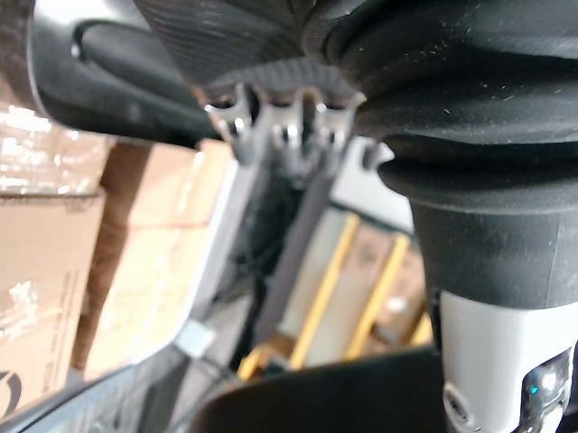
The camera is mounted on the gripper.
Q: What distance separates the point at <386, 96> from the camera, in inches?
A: Roughly 3 in from the viewpoint.
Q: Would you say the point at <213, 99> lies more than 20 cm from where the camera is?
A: No
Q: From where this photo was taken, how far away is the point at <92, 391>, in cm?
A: 39 cm.
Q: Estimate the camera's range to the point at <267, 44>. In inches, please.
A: Roughly 3 in.
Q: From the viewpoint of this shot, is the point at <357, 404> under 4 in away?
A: No
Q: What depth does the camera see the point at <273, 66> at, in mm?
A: About 90 mm.
